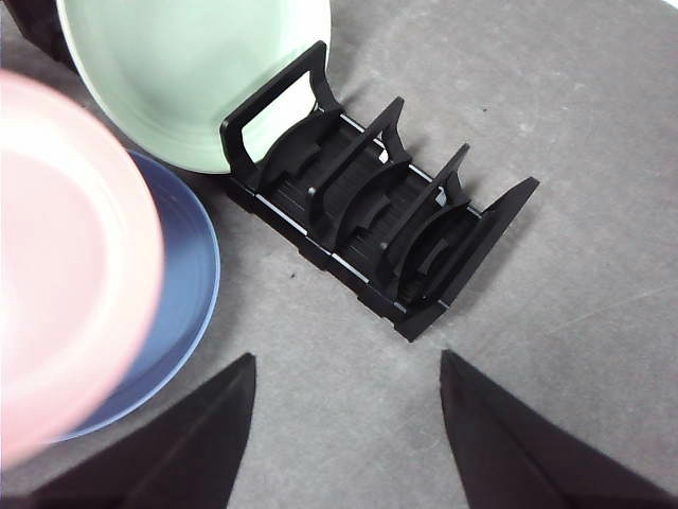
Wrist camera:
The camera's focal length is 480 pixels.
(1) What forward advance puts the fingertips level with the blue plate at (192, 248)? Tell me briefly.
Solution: Looks like 0.201 m.
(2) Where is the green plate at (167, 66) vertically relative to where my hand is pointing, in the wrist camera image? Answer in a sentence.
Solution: That's 0.072 m up, gripper frame.
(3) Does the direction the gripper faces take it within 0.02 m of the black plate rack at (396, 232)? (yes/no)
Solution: no
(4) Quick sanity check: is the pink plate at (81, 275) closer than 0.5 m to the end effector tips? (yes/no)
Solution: yes
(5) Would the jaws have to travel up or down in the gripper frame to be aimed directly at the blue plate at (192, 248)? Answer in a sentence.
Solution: You'd move down.
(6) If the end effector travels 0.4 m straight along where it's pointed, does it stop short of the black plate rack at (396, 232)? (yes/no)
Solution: no
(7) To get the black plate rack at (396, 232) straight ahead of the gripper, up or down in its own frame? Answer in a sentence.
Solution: It's down in the gripper's frame.
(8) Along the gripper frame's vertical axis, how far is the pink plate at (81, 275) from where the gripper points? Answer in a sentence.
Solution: Move the gripper 0.039 m down.
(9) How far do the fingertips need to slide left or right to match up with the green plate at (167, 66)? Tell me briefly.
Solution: Around 0.119 m to the left.
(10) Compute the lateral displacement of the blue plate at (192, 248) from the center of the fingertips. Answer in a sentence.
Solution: It comes to 0.106 m to the left.
